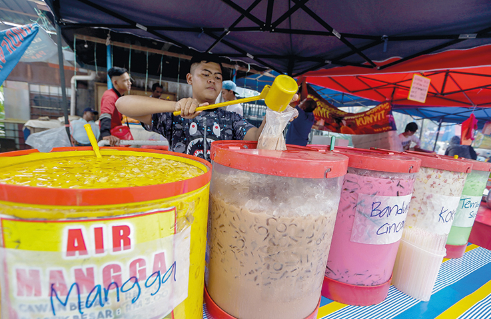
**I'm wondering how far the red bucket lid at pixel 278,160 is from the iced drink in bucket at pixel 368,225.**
Approx. 34.5 centimetres.

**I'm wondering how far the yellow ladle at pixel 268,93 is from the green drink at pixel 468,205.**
Approx. 91.6 centimetres.

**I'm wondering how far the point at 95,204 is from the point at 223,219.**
Approx. 26.7 centimetres.

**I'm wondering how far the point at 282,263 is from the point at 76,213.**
Approx. 39.5 centimetres.

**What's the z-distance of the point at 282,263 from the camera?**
Approx. 54.3 centimetres.

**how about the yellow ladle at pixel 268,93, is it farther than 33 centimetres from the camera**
Yes.

